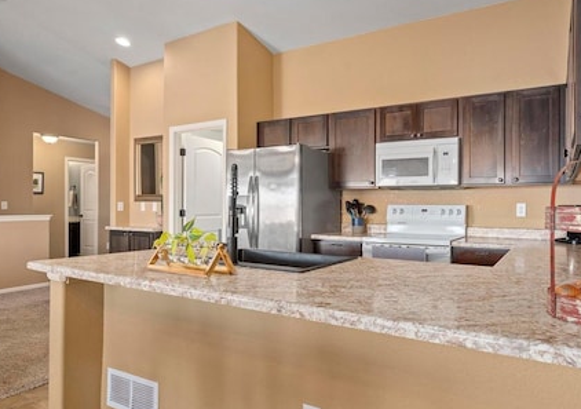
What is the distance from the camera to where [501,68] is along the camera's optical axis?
343 centimetres

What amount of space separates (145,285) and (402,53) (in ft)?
11.5

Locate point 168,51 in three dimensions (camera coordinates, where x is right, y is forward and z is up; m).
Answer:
(-1.40, 4.97, 1.78)

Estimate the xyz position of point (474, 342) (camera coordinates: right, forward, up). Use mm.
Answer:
(379, 773, -283)

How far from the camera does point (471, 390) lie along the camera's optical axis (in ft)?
3.79

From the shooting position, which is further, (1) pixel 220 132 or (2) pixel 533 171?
(1) pixel 220 132

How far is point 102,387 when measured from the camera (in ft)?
7.26

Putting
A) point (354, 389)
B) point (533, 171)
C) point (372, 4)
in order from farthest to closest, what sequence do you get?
point (372, 4) > point (533, 171) > point (354, 389)

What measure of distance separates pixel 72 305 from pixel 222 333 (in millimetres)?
842

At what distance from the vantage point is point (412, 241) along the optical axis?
10.7ft

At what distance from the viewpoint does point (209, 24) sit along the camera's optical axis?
4.41 metres

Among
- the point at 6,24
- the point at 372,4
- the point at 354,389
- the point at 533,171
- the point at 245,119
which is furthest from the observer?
the point at 6,24

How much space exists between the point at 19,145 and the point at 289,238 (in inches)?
204

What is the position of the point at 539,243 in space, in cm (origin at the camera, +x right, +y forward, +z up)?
(204, 306, -32)

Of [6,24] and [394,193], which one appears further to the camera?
[6,24]

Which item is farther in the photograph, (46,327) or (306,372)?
(46,327)

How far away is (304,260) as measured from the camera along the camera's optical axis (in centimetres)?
189

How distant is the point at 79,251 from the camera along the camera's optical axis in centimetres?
866

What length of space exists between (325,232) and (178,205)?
186 cm

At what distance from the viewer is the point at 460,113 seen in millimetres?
3339

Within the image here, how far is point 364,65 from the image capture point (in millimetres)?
4181

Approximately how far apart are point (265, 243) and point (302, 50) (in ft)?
7.35

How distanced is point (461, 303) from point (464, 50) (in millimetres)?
3312
